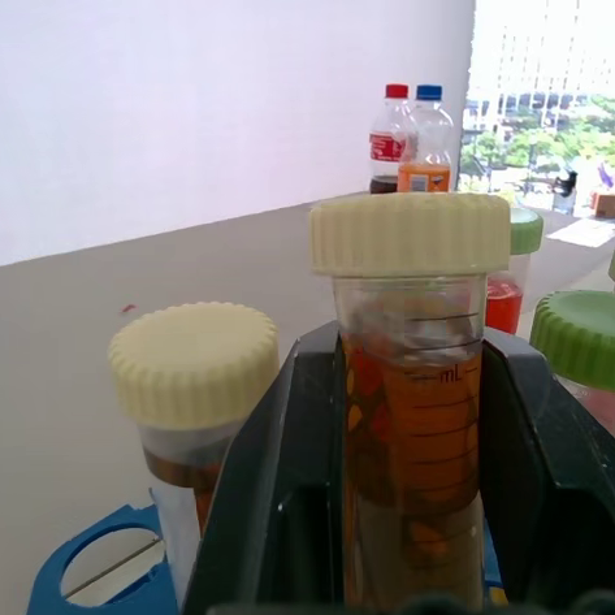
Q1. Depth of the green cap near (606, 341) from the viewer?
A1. About 0.108 metres.

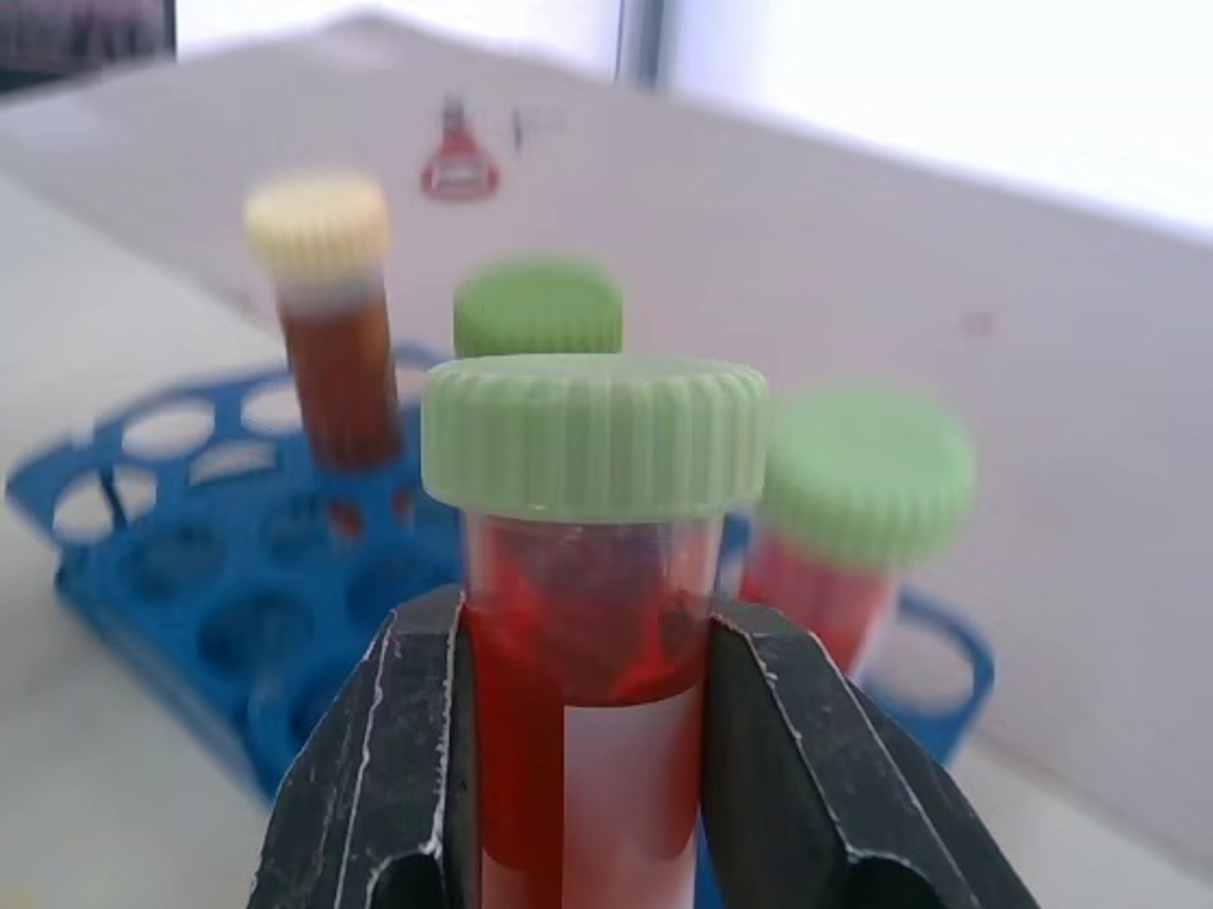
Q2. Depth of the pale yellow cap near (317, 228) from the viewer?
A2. About 0.198 metres.

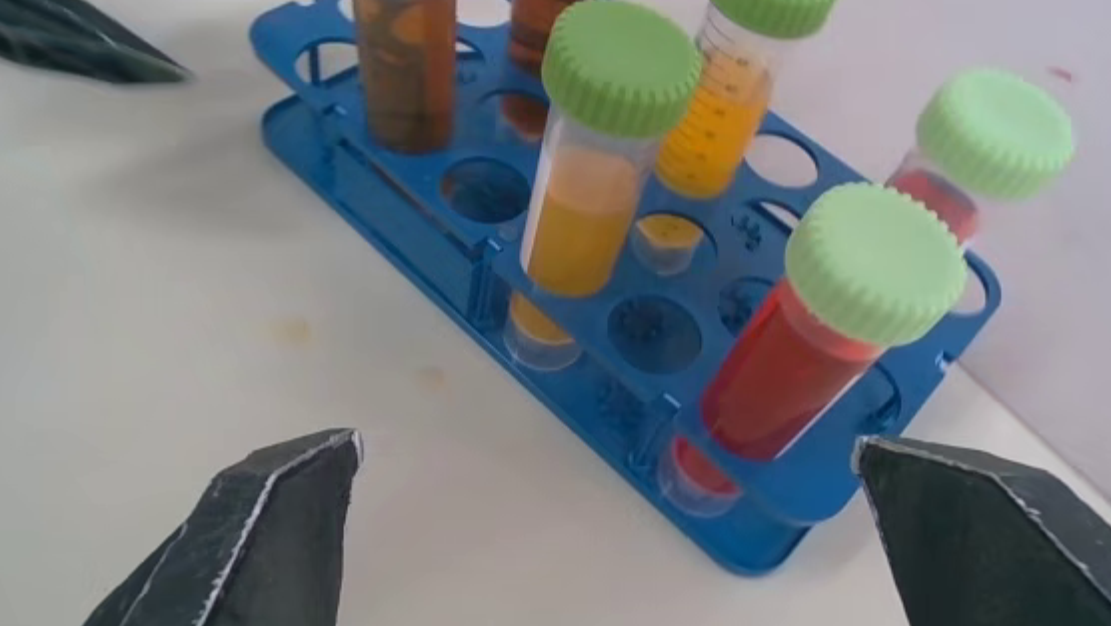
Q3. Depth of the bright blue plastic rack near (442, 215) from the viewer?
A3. About 0.238 metres.

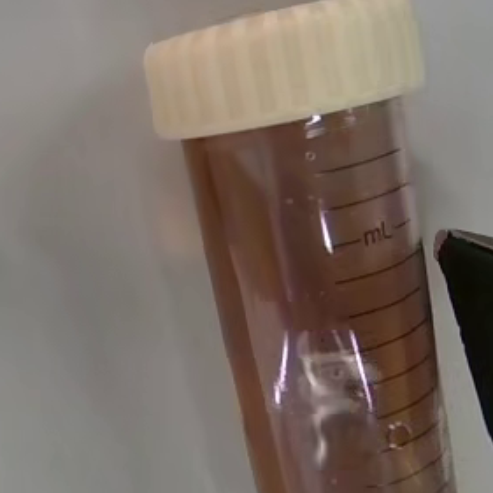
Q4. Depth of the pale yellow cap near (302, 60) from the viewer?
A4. About 0.082 metres.

